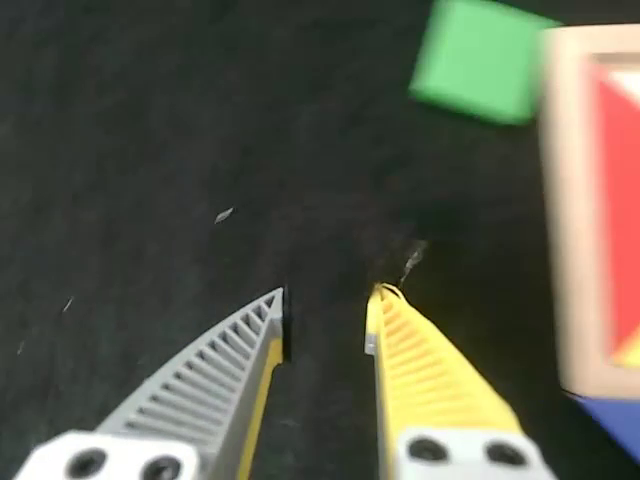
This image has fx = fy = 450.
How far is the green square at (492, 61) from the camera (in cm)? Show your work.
Actual size ~ 4.0 cm
Opposite edges: (422, 41), (538, 74)
Size in pixels = sqrt((538 - 422)**2 + (74 - 41)**2) = 121 px
Depth = focal length * actual size / size in pixels = 450 * 4.0 / 121 = 14.9 cm
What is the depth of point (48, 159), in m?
0.170
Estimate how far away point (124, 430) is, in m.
0.081
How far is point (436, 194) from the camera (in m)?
0.158
